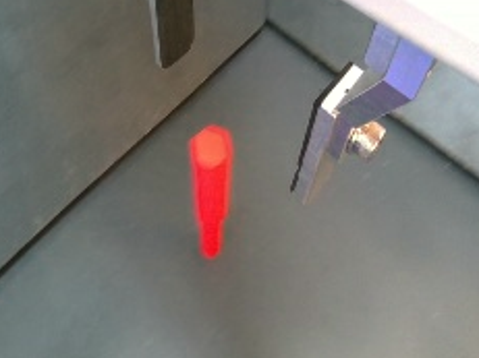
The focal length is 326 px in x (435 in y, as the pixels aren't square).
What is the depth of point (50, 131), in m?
0.264
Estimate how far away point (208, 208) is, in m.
0.209
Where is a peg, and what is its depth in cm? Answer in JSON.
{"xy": [208, 187], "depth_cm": 19.3}
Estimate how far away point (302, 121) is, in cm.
32.7
